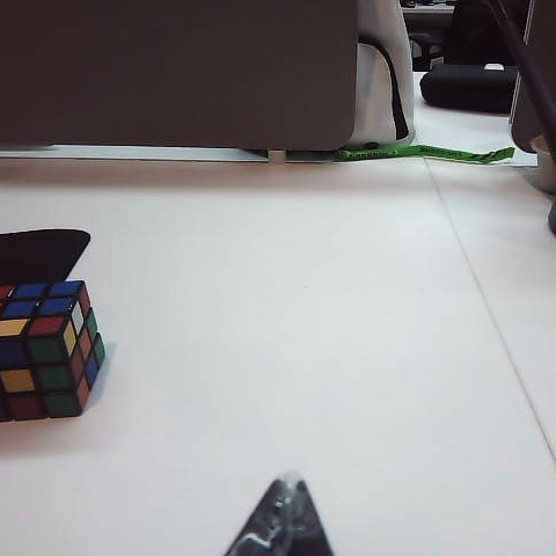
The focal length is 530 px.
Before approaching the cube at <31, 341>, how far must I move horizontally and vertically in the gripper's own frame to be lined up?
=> Left by 6.1 in; down by 3.6 in
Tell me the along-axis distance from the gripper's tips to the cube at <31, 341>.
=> Around 6.0 in
